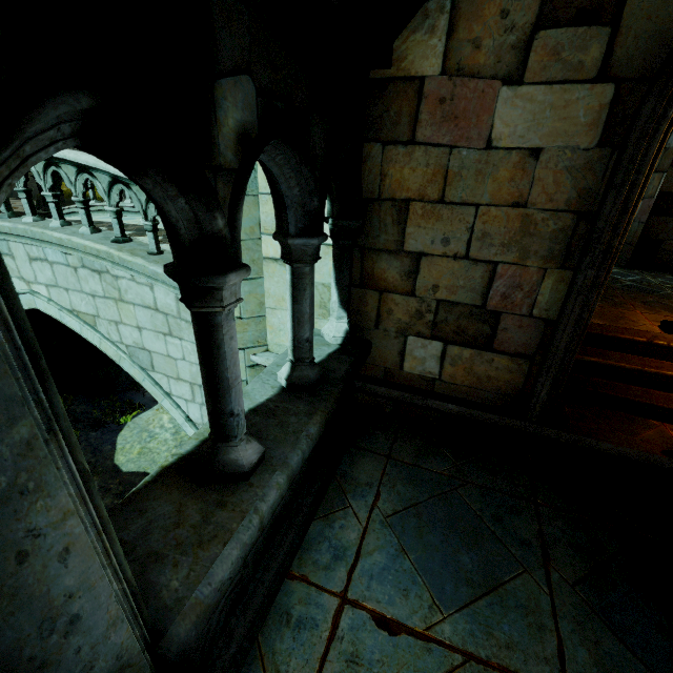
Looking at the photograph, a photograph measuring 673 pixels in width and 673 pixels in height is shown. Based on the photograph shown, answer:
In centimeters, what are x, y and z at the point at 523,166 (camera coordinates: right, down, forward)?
(150, -137, 271)

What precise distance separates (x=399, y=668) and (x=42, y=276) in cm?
758

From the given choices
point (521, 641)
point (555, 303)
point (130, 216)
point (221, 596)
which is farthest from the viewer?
point (130, 216)

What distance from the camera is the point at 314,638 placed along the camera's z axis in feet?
6.95

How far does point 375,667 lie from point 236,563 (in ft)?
3.89

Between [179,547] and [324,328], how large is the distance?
2.38 metres

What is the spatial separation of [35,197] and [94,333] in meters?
11.5

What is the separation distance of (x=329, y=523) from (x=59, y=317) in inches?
258

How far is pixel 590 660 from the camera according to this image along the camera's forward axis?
81.8 inches

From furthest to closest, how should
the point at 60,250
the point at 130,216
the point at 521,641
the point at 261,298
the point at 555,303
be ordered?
the point at 130,216
the point at 60,250
the point at 261,298
the point at 555,303
the point at 521,641

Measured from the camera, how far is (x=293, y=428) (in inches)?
95.3

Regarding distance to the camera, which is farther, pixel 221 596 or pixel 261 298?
pixel 261 298

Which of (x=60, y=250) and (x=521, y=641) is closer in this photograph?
(x=521, y=641)

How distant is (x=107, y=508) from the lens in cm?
877

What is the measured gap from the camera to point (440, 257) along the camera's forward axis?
3223 mm

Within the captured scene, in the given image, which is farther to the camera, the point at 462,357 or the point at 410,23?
the point at 462,357

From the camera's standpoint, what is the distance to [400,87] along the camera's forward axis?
9.14 ft

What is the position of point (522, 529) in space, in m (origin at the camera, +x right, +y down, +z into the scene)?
(1.56, 1.62, 2.83)

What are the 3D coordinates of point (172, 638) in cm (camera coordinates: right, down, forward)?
(-65, 120, 134)

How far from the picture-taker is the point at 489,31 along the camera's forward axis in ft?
8.05

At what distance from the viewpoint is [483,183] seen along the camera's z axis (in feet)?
9.36

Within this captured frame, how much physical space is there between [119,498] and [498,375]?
33.1 feet

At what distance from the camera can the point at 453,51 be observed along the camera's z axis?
101 inches
